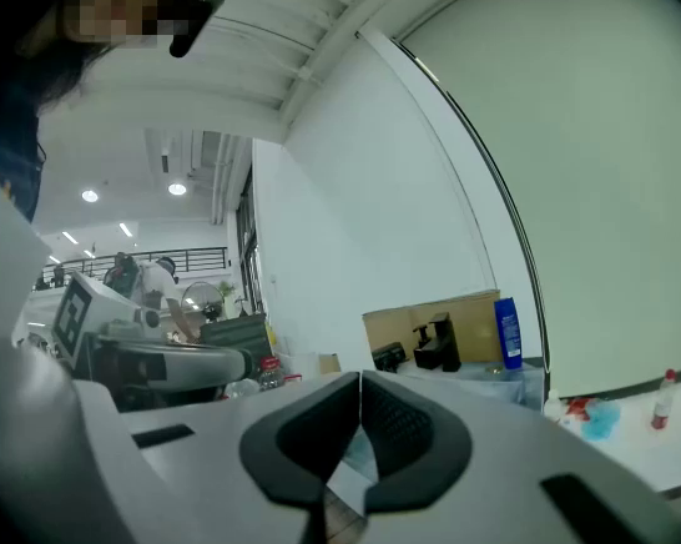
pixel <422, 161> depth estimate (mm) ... 601
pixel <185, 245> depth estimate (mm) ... 4838
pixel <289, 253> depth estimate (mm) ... 1577
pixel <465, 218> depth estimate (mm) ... 498
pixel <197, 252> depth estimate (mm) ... 5027
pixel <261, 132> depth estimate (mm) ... 1428
